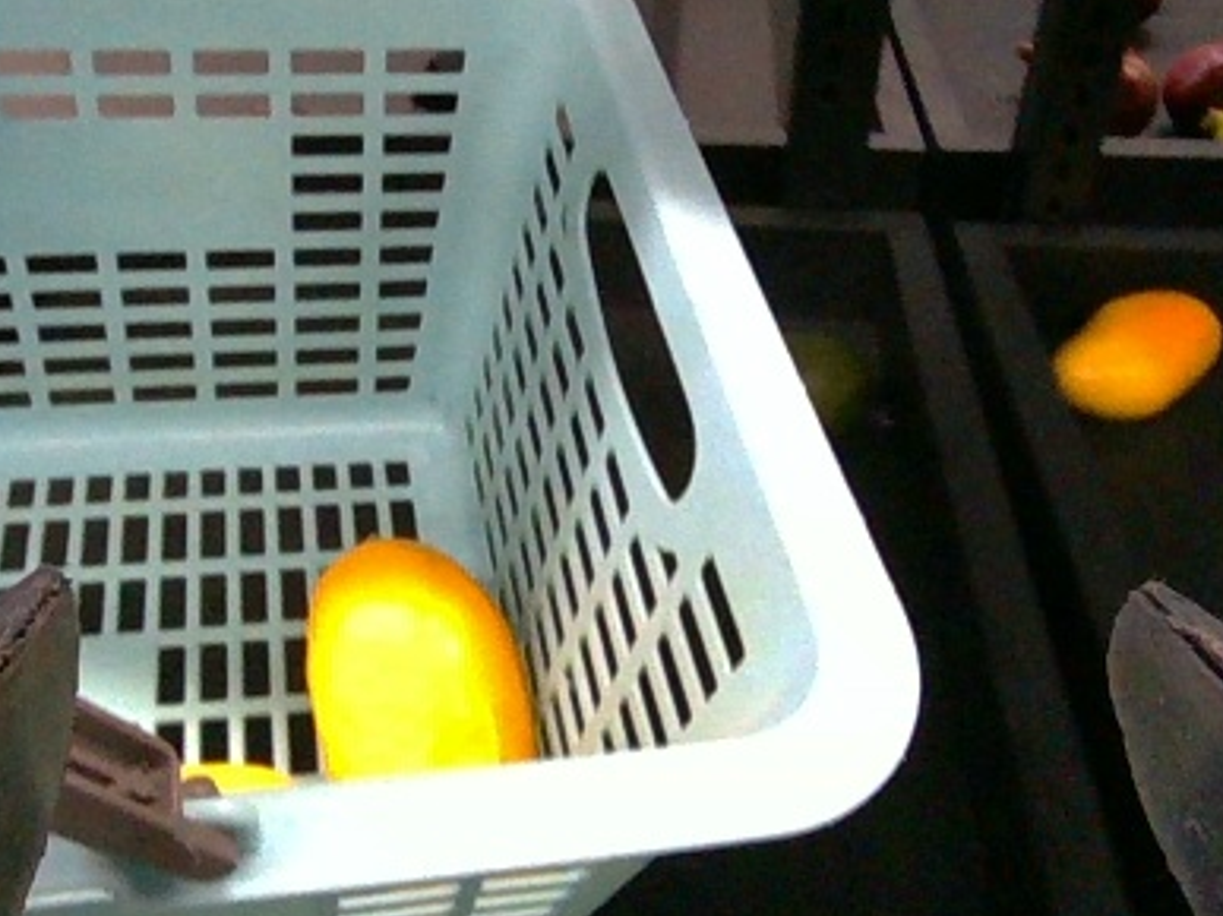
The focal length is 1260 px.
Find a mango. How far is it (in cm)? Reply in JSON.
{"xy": [418, 655], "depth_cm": 36.5}
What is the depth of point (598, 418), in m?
0.339
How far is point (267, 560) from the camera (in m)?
0.438
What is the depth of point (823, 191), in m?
0.714
